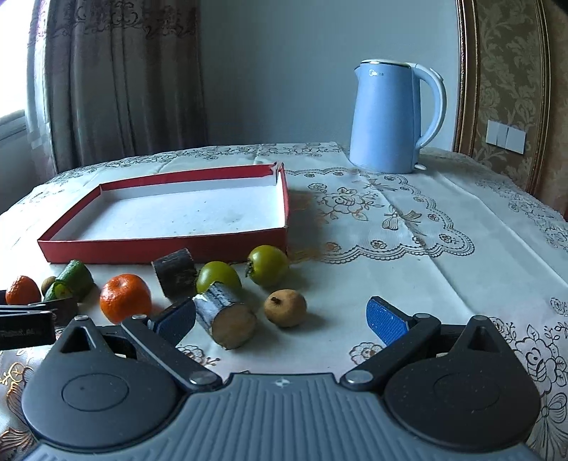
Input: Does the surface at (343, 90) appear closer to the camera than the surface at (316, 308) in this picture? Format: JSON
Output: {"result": false}
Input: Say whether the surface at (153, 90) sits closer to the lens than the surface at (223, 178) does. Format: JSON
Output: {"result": false}
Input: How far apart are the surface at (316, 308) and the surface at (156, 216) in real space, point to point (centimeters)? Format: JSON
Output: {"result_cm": 25.0}
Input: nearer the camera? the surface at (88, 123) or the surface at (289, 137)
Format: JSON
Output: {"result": "surface at (88, 123)"}
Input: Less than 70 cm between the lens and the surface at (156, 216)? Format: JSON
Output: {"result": true}
